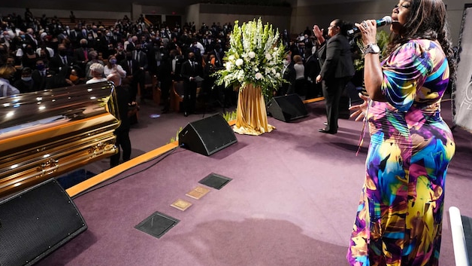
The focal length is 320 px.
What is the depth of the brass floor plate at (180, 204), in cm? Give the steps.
Edges: (170, 205), (192, 204)
Physical span: about 19.7 cm
Apparent span = sqrt((192 - 170)^2 + (205 - 204)^2) = 22 px
Distance from the camera = focal length * physical span / apparent span = 320 * 19.7 / 22 = 286.5 cm
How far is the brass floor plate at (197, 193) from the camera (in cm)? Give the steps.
Edges: (186, 194), (209, 189)
Physical span: about 24.3 cm
Apparent span = sqrt((209 - 186)^2 + (194 - 189)^2) = 24 px
Distance from the camera = focal length * physical span / apparent span = 320 * 24.3 / 24 = 324.0 cm
